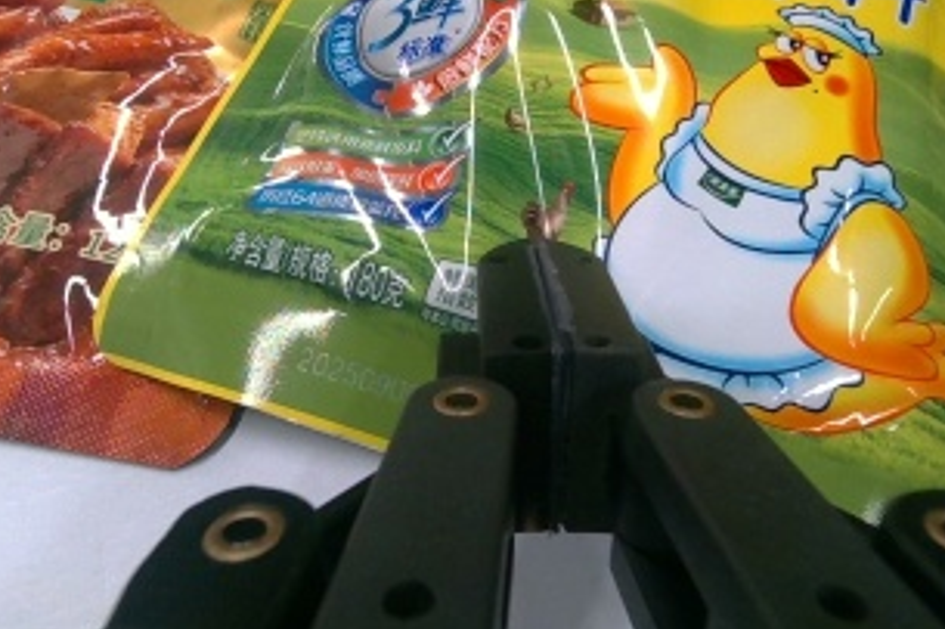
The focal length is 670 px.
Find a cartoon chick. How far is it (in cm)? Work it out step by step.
Position in the image: (816, 348)
Endpoints: (724, 88), (814, 433)
Span in pixels = sqrt((814 - 724)^2 + (433 - 88)^2) = 357 px
Physical span ≈ 6.1 cm
Depth = focal length * physical span / span in pixels = 670 * 6.1 / 357 = 11.4 cm
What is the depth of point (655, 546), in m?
0.073
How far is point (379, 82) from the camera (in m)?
0.119
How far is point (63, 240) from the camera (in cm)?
11.8
